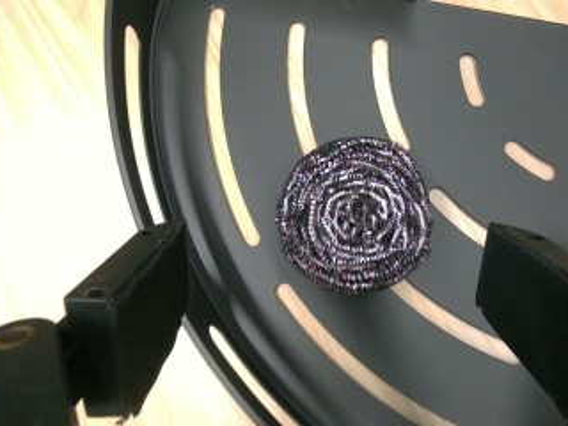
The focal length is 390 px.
Between the scourer at pixel <355, 213> and point <103, 299>, the one that lies farther from the camera is the scourer at pixel <355, 213>.
Point <309, 313> and point <347, 272> differ in depth, and the closer of them is point <347, 272>.
Going straight from point <103, 299> to point <130, 393> covers 0.7 inches.
Point <547, 206> appears at a camera distance of 6.6 inches.
Straight-line distance, the scourer at pixel <355, 213> to point <347, 236>: 0.3 inches.
The picture puts point <347, 236> at a depth of 5.3 inches.
In camera coordinates, point <130, 393> has a depth of 2.7 inches.
The real-world distance between point <547, 206> and point <347, 272> is approximately 4.1 inches.
